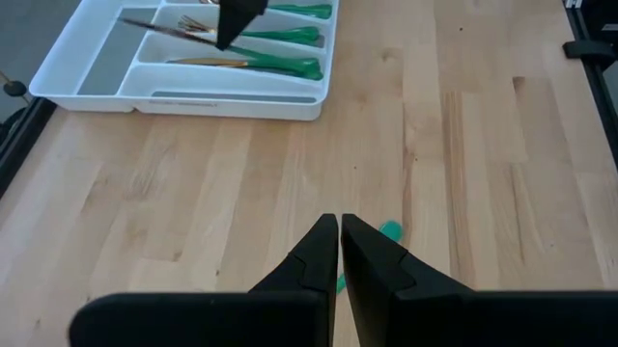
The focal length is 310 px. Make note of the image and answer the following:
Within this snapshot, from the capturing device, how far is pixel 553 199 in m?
0.33

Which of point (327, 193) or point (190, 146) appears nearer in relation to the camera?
point (327, 193)

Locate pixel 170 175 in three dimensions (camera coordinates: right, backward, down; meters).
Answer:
(-0.173, -0.382, -0.001)

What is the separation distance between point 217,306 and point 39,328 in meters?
0.41

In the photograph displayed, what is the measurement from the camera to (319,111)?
38.6 cm

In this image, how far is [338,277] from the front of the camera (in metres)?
0.31

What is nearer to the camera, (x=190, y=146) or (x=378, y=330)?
(x=378, y=330)

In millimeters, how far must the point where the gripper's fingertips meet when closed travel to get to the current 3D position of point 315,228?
22

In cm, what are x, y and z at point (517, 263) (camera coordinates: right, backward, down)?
(20.4, -30.8, 8.7)

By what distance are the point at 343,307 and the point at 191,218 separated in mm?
193

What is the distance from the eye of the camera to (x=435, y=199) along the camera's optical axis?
0.34m

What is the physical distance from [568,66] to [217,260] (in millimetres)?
504

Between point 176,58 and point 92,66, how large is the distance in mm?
138

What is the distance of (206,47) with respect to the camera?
43.7 centimetres

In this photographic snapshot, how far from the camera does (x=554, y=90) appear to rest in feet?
1.29

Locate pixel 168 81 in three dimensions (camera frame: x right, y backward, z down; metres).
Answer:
(-0.193, -0.421, -0.129)

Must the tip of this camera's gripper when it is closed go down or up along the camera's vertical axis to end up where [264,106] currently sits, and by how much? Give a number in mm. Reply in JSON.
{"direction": "up", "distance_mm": 104}

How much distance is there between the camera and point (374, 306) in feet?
0.23

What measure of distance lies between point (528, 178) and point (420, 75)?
0.607 ft

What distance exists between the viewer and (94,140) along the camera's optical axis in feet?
1.36

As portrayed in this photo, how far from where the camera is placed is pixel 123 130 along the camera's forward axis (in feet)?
1.37

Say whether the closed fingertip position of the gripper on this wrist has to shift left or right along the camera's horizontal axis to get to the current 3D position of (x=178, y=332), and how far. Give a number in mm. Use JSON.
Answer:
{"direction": "left", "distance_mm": 26}

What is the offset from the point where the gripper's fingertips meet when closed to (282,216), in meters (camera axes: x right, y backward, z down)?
(-0.042, -0.239, 0.025)

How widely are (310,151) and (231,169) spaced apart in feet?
0.32

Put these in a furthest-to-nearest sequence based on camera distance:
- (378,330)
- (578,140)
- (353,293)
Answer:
(578,140) → (353,293) → (378,330)

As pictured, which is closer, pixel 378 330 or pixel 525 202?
pixel 378 330

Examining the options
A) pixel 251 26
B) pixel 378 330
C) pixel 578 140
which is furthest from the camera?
pixel 251 26
